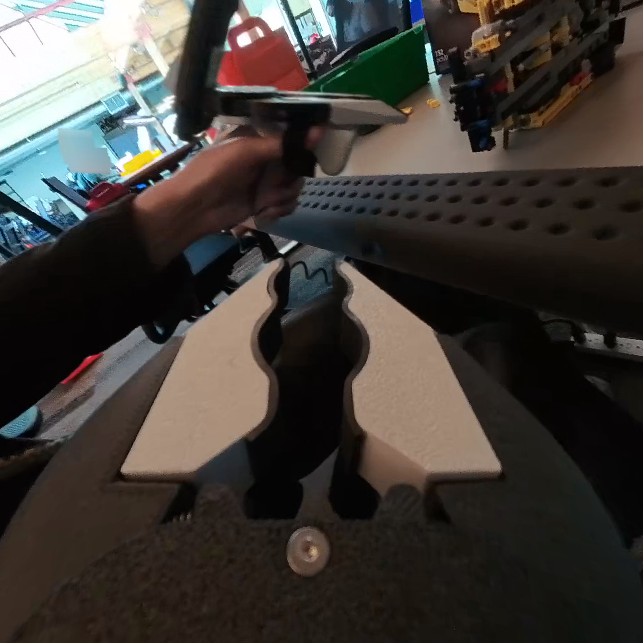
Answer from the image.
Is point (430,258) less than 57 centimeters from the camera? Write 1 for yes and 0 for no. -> 1
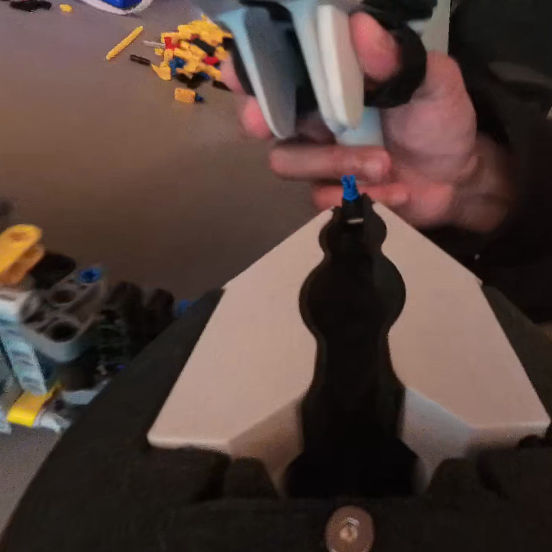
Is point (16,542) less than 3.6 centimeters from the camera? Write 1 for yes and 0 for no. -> 0
